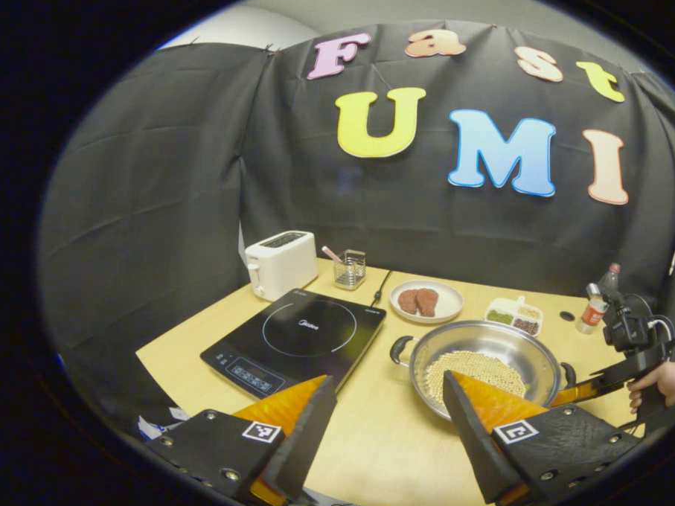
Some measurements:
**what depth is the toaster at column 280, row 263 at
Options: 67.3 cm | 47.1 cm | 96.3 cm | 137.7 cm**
67.3 cm

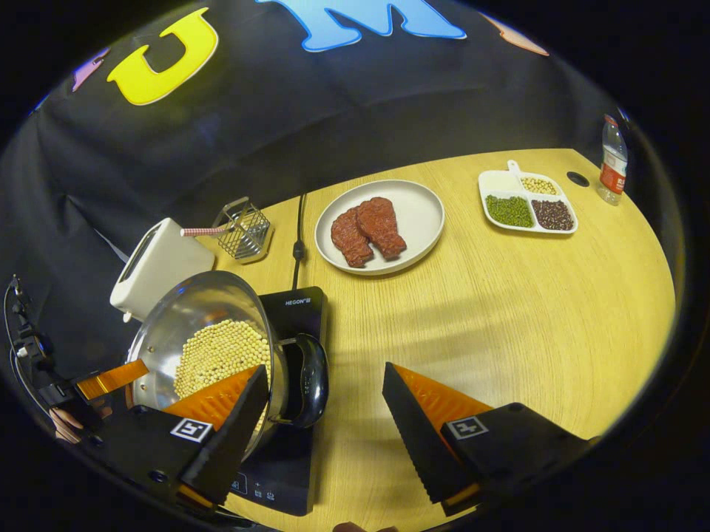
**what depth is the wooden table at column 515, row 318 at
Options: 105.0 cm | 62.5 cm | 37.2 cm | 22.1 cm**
22.1 cm

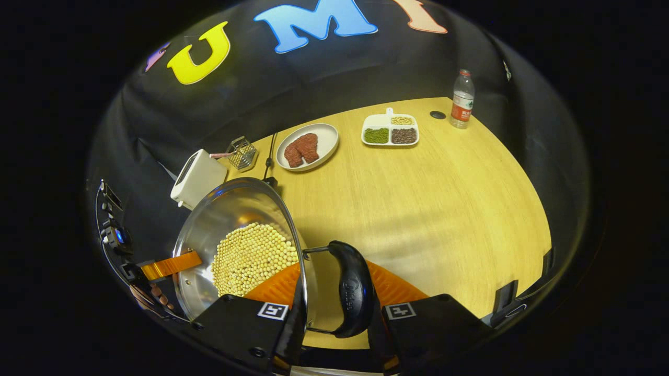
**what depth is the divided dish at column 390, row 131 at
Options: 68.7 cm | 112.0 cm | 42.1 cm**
42.1 cm

